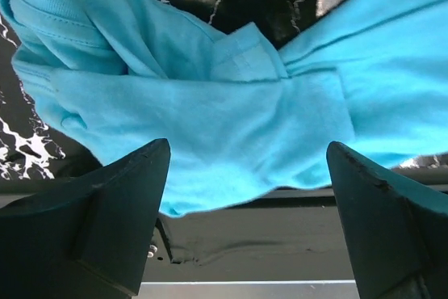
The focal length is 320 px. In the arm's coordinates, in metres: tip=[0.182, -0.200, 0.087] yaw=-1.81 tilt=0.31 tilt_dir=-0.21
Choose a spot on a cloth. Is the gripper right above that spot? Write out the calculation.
Cloth: at (399, 76)
Where the gripper would land: (249, 114)
Error right in the image: about 0.096 m
Error up in the image: about 0.008 m
Image right, in the arm's axes = (cos(yaw), sin(yaw)) = (cos(-1.81), sin(-1.81)) = (-0.237, -0.972)
Image up, in the arm's axes = (-sin(yaw), cos(yaw)) = (0.972, -0.237)
Move = error right * image right + error up * image up = 0.096 * (-0.237, -0.972) + 0.008 * (0.972, -0.237) = (-0.015, -0.095) m
Goal = tip + move = (0.182, -0.200) + (-0.015, -0.095) = (0.167, -0.295) m
Distance to move = sqrt((-0.015)^2 + (-0.095)^2) = 0.096 m
Lined up (within 0.02 m)? 0.096 >= 0.02, so no
